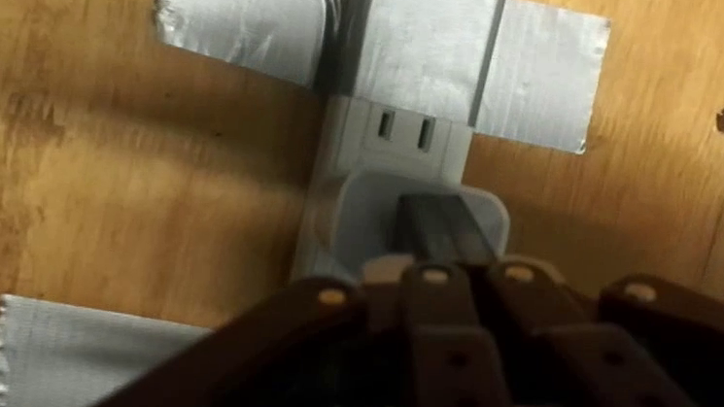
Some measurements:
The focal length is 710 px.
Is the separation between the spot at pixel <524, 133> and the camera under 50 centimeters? Yes
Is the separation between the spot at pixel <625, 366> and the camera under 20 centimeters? Yes
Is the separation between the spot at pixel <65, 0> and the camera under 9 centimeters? No
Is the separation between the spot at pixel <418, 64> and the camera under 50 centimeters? Yes
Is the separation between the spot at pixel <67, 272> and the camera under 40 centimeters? Yes
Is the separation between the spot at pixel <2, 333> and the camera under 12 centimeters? No
